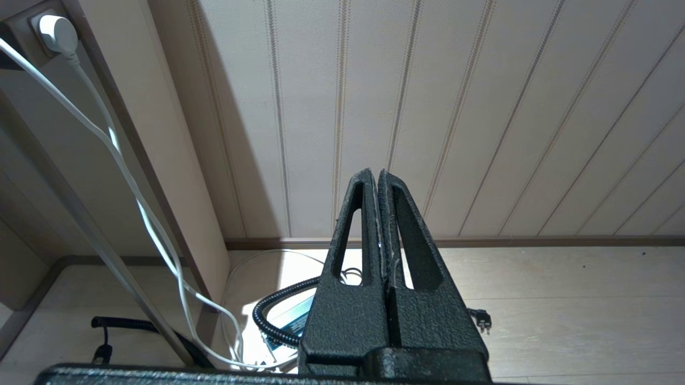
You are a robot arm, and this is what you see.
Prompt: How far is the wall plug seen at x=54, y=32 from where the picture was taken?
Response: around 33.6 centimetres

Prompt: Depth-wise, the point at x=14, y=302 or the point at x=492, y=113: which comes first?
Response: the point at x=492, y=113

Prompt: What is the depth value of the point at x=260, y=105?
Response: around 67.0 centimetres

Prompt: Find the distance between the point at x=478, y=215 and the wall plug seen at x=54, y=32.
Response: around 83.9 centimetres

Prompt: Please determine how far apart the point at x=492, y=113 and the point at x=14, y=302 are.
Response: around 116.3 centimetres

Prompt: What's the range from the camera to the point at x=632, y=132?
Response: around 66.7 centimetres

